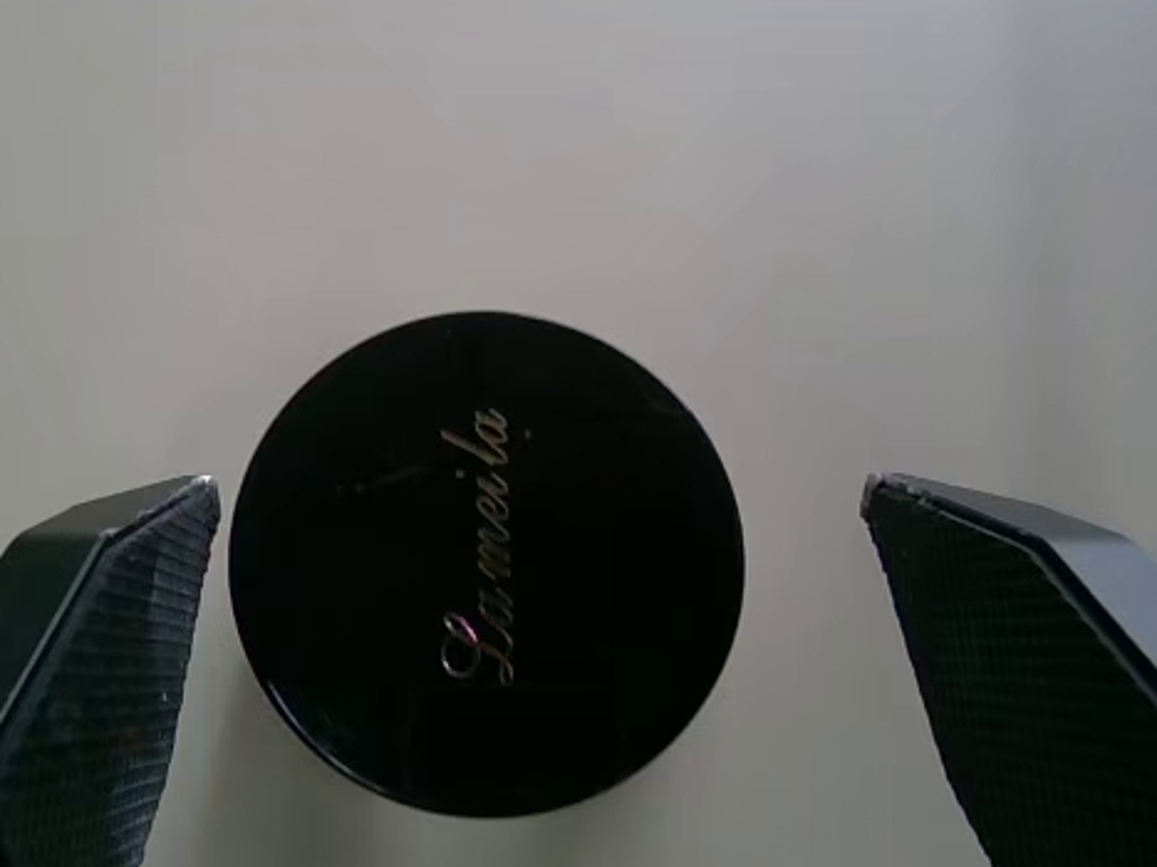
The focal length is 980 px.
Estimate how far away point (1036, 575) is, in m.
0.071
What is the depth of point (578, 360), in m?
0.097
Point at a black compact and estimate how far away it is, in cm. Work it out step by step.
Pixel: (486, 533)
Endpoints: (231, 564), (742, 564)
Size in pixels = 742 − 231 = 511 px
True size ≈ 4.8 cm
Distance from the camera = focal length × true size ÷ size in pixels = 980 × 4.8 ÷ 511 = 9.2 cm
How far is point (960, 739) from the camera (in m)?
0.082
